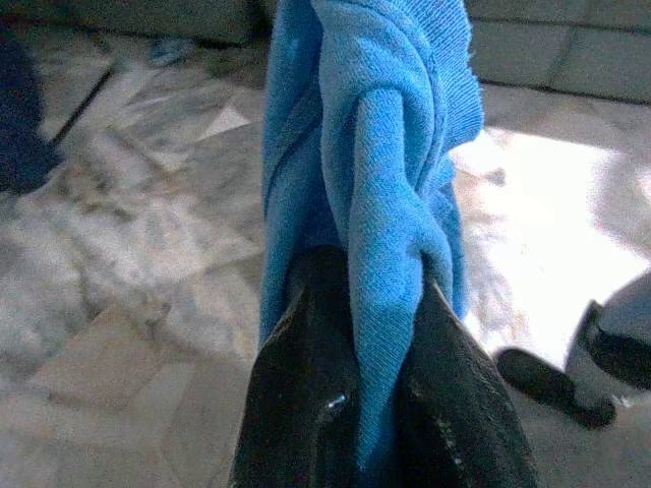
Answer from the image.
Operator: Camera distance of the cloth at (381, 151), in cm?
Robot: 6.5 cm.
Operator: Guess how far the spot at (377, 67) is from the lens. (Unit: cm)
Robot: 6.9 cm.
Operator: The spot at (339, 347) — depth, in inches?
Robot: 2.3 in.
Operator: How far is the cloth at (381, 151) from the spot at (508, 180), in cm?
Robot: 95.4 cm.
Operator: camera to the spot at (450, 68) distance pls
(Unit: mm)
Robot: 93 mm.
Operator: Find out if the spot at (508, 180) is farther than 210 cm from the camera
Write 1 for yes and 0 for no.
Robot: 0
